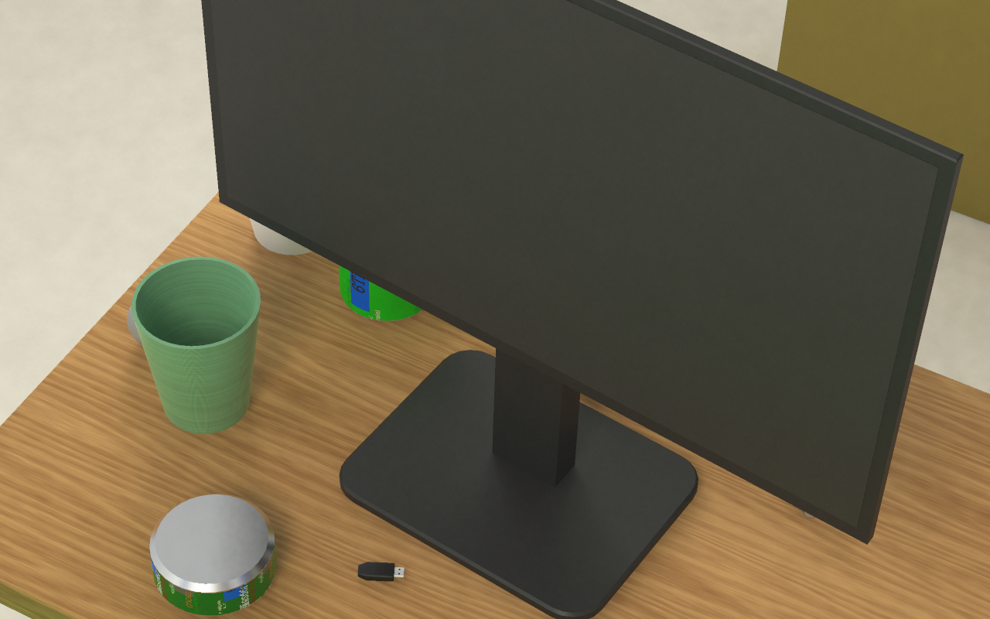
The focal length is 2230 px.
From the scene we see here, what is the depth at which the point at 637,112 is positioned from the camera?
4.225 ft

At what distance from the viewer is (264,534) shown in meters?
1.520

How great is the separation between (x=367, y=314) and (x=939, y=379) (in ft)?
1.431

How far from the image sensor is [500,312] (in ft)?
4.866

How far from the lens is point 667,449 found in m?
1.614

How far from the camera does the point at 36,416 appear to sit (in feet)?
5.363

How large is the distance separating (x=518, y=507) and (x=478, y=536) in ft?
0.128

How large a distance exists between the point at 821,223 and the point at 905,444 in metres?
0.427

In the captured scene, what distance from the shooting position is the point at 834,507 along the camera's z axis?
139.8 cm

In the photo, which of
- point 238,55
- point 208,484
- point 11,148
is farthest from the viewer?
point 11,148

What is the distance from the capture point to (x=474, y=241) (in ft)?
4.766

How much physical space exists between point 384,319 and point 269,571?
26.1cm

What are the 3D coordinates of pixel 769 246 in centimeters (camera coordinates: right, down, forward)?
(15.9, -3.7, 129.0)

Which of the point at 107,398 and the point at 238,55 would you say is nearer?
the point at 238,55

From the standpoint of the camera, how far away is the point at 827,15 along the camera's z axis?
9.715 feet

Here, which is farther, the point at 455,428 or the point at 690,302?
the point at 455,428

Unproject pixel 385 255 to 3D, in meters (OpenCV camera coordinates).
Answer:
(-0.075, -0.037, 1.522)
